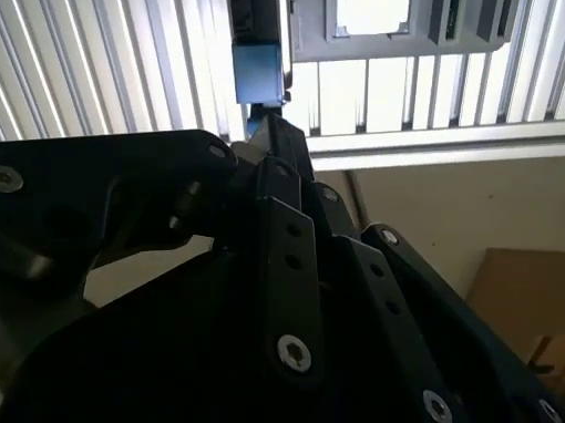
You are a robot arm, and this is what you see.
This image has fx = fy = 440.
Judging by the image, how wide do you think the disk is in centimeters? Roughly is fine. It's about 2 cm across.
At what distance from the camera does the disk appear in centimeters? Roughly is fine. Its depth is about 19 cm.
